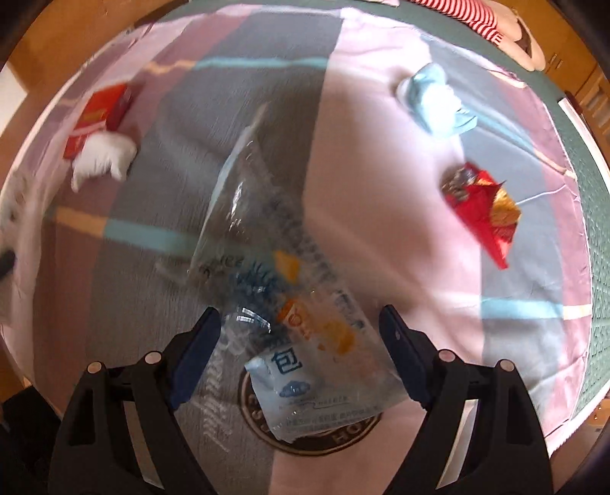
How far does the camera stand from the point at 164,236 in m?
0.133

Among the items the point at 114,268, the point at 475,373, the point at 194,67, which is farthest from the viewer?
the point at 194,67

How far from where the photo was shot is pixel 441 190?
0.145m

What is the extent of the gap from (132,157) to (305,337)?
0.623 ft

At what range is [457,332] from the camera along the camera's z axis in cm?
11.8

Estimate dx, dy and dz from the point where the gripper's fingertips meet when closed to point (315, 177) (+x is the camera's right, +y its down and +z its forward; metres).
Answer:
(0.007, -0.081, 0.016)

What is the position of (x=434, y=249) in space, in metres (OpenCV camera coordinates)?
(0.085, 0.002, 0.133)

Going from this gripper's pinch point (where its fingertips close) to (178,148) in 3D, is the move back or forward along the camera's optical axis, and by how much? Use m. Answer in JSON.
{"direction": "forward", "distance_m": 0.022}

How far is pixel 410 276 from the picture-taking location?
12.8 cm

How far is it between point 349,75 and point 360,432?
11.21 inches

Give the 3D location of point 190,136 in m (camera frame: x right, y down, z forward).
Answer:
(-0.088, -0.087, 0.155)

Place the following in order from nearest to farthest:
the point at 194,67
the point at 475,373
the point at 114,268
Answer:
the point at 475,373, the point at 114,268, the point at 194,67

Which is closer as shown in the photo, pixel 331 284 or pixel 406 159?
pixel 331 284

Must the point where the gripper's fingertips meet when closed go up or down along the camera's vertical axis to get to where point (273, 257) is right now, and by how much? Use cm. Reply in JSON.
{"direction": "up", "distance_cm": 3.1}

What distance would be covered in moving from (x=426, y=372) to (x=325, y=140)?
151 millimetres

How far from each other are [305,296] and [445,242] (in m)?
0.099

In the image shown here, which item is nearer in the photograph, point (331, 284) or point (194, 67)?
point (331, 284)

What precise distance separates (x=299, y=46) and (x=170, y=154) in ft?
0.624

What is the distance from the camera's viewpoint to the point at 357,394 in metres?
0.099

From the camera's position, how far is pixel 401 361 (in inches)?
3.25

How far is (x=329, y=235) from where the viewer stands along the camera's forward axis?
0.134m

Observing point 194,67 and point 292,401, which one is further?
point 194,67

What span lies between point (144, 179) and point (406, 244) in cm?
19.1

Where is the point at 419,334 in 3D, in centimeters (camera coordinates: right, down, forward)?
(4.9, 3.7, 8.4)

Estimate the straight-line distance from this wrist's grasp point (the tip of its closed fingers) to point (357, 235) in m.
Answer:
0.054

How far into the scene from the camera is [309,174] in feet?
0.477

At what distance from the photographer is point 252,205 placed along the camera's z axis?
0.132 m
